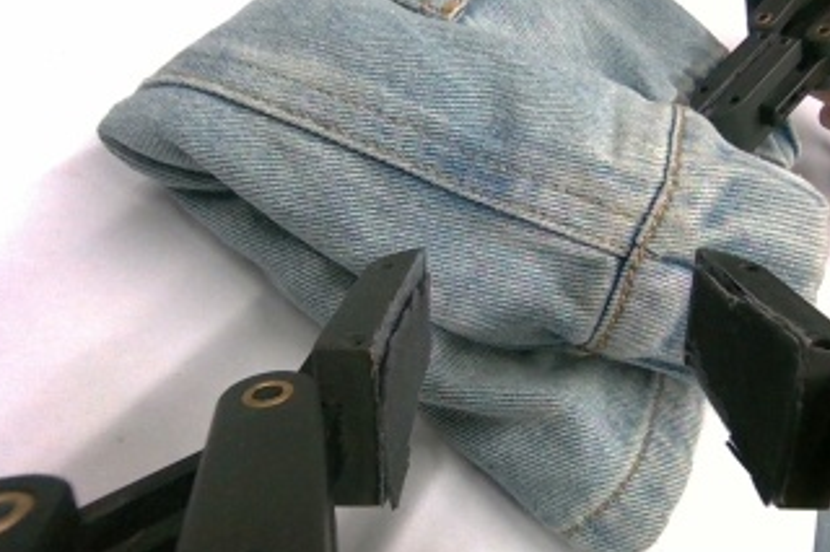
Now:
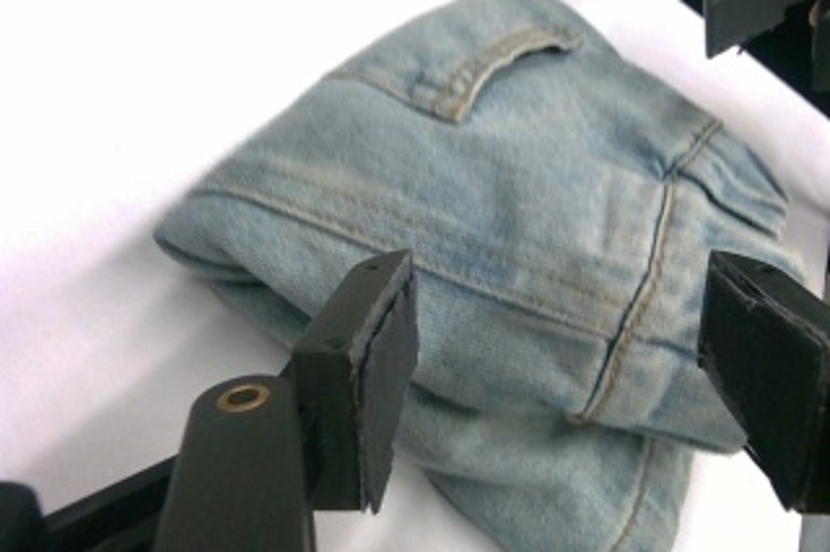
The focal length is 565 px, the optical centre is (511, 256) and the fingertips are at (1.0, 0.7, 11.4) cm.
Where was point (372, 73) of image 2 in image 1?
out of view
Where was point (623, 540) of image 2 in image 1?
[632, 477]
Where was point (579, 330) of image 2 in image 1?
[586, 246]
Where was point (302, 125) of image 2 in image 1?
[271, 11]
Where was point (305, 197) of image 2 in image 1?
[274, 89]
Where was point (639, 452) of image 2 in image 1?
[648, 386]
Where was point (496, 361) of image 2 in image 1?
[492, 281]
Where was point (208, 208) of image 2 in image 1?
[161, 100]
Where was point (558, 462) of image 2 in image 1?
[560, 394]
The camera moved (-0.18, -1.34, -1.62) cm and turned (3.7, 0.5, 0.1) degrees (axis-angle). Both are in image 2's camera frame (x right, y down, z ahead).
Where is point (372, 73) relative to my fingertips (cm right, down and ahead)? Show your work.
Same point in image 1: out of view, so can't triangulate
Depth ~ 16.8 cm
Right of the camera = (x - centre x) * depth / focal length = (372 - 511) * 16.8 / 565 = -4.1 cm
Down from the camera = (y - centre y) * depth / focal length = (73 - 256) * 16.8 / 565 = -5.4 cm
Offset = (right, down, depth) - fingertips = (-4.1, -5.4, 16.8) - (1.0, 0.7, 11.4) = (-5.1, -6.1, 5.4) cm
Between the fingers? no
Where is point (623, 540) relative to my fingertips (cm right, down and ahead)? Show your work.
Same point in image 1: (632, 477)
Lens distortion: small
Without the rotation = (632, 477) rotated by (-3.7, -0.5, -0.1) degrees = (631, 520)
Disparity in y = 520 - 540 = -20 px
Pixels from centre = 520 - 256 = 264 px
Depth = (focal length * move down - pixels from centre * move ahead) / disparity = (565 * (-1.34) - 264 * (-1.62)) / (-20) = (-757.1 - (-427.68)) / (-20) = -329.42 / (-20) = 16.5 cm
Right of the camera = (x - centre x) * depth / focal length = (623 - 511) * 16.5 / 565 = 3.3 cm
Down from the camera = (y - centre y) * depth / focal length = (540 - 256) * 16.5 / 565 = 8.3 cm
Offset = (right, down, depth) - fingertips = (3.3, 8.3, 16.5) - (1.0, 0.7, 11.4) = (2.3, 7.6, 5.1) cm
Between the fingers? no
